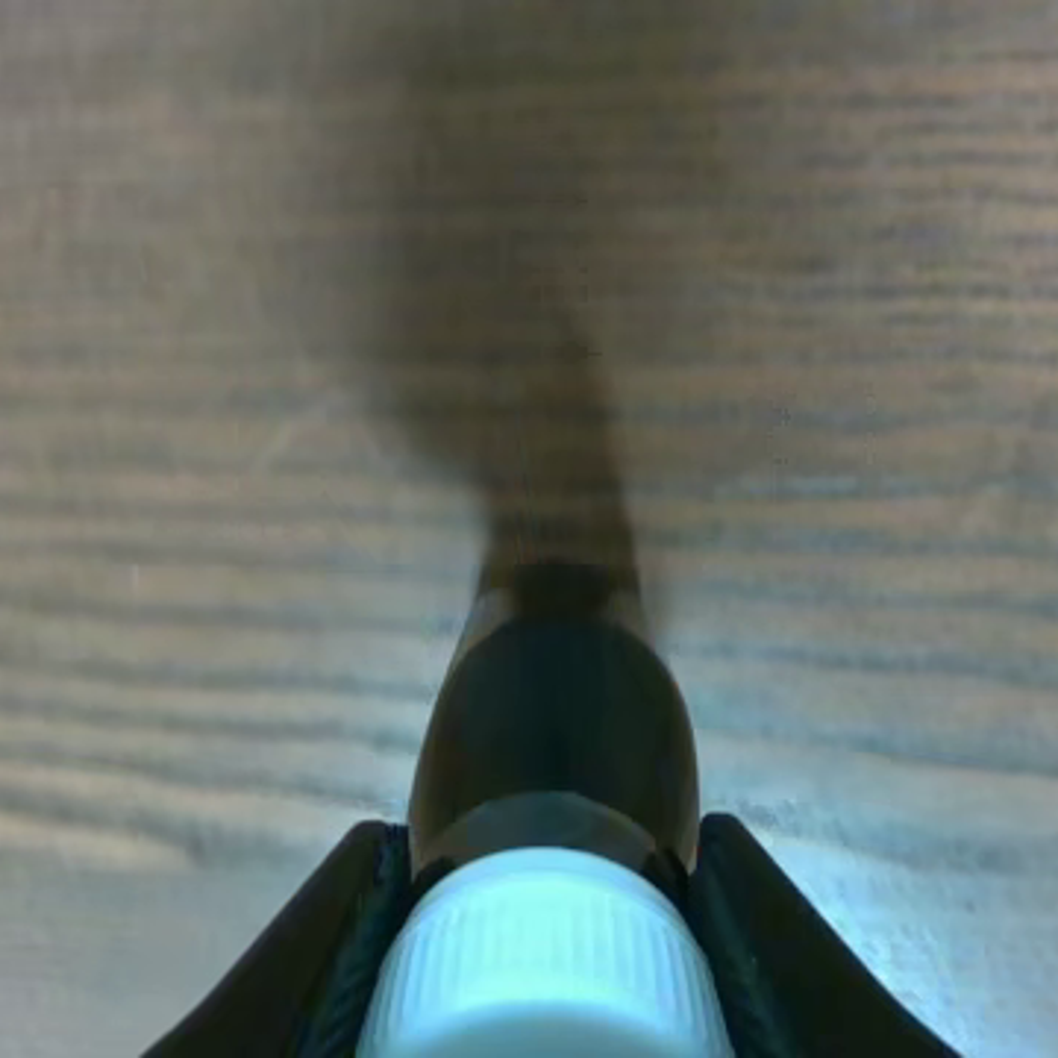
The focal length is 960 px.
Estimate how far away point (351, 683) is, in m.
0.180
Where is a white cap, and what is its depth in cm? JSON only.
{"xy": [545, 965], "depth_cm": 6.6}
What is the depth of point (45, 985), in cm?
19.6
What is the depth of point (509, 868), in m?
0.075
